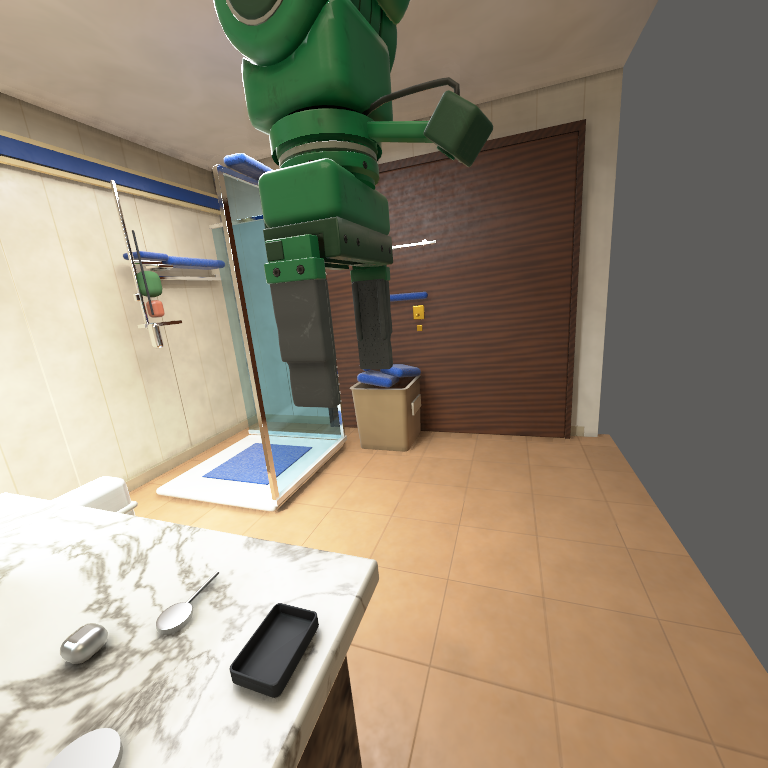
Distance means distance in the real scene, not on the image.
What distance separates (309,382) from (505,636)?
1557mm

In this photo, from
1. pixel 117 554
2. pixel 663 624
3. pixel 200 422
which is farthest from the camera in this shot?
pixel 200 422

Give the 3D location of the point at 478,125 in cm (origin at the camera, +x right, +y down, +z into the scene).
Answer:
(4.7, -12.9, 17.6)

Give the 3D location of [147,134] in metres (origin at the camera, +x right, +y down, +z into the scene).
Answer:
(-1.758, -1.855, 2.624)

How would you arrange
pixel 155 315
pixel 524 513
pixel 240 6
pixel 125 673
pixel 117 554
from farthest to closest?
pixel 155 315
pixel 524 513
pixel 117 554
pixel 125 673
pixel 240 6

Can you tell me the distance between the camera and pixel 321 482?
2571 millimetres

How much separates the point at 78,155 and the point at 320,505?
9.164 feet

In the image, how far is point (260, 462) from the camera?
2.82 meters

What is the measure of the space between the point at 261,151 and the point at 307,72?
3598mm

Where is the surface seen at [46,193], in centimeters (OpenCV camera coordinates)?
(-211.8, -119.5, 221.5)

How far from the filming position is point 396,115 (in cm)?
265.8

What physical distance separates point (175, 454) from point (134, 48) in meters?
2.70

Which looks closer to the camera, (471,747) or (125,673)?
(125,673)

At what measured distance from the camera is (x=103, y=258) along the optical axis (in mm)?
2527

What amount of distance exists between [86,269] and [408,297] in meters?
2.33

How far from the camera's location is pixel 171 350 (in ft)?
9.97

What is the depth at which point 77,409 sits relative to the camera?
2.38 meters

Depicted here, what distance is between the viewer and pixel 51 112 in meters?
2.24

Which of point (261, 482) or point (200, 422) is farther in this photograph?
point (200, 422)

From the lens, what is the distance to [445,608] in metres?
1.47

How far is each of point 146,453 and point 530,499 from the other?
9.464 feet

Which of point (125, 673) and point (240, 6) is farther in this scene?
point (125, 673)

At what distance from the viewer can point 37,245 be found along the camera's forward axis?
2.17 metres
